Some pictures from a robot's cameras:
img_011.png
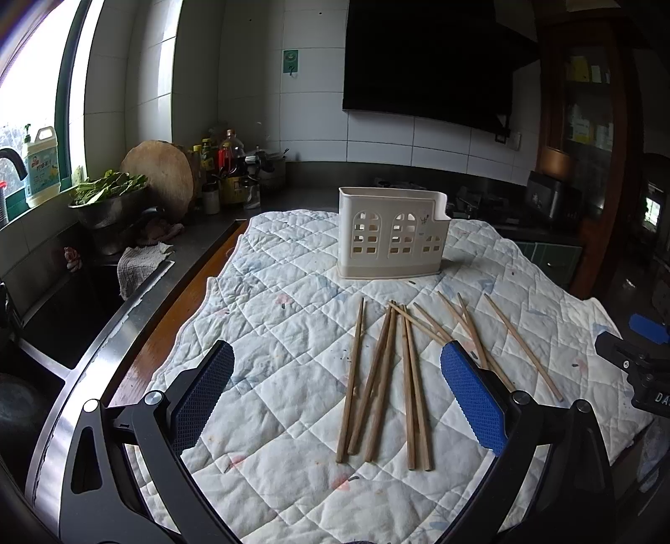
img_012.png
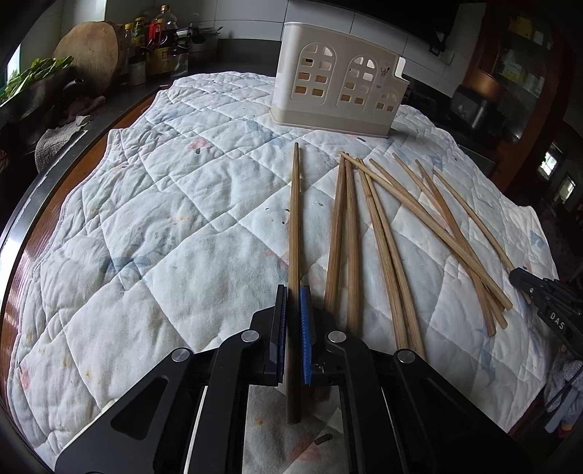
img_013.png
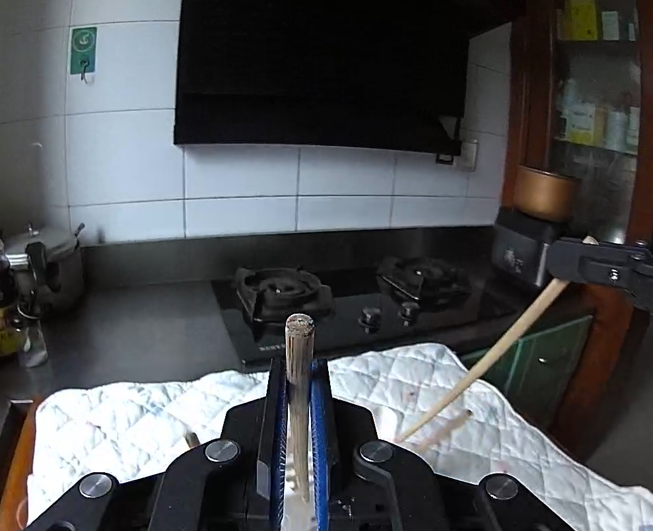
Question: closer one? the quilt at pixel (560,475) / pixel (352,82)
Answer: quilt at pixel (560,475)

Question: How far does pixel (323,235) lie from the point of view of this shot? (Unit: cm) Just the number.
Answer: 123.4

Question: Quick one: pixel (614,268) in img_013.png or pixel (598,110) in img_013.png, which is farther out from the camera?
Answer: pixel (598,110) in img_013.png

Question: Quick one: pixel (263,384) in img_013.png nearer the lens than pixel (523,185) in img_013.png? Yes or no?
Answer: Yes

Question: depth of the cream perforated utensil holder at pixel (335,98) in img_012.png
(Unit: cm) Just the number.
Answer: 25.1

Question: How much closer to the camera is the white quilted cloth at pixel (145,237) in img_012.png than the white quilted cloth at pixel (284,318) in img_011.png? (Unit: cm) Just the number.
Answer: 21.1

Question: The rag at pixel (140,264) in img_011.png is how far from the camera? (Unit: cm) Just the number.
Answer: 49.0

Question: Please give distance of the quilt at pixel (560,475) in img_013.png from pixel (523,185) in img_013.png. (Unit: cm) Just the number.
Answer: 91.7

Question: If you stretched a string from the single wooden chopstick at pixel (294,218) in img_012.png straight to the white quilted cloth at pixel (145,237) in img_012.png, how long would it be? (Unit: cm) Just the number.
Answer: 10.9

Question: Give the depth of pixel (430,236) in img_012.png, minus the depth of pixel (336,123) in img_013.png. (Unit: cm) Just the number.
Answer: -90.5

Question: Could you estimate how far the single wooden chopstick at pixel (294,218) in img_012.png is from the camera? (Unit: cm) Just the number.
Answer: 16.1

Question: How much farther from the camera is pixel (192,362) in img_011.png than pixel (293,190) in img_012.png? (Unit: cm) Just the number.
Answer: 8.2

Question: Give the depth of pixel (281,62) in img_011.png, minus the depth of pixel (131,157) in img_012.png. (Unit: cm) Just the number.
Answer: 72.9

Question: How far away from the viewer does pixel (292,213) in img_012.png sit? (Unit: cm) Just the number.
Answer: 16.5

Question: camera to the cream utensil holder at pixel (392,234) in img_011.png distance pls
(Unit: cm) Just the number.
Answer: 40.3

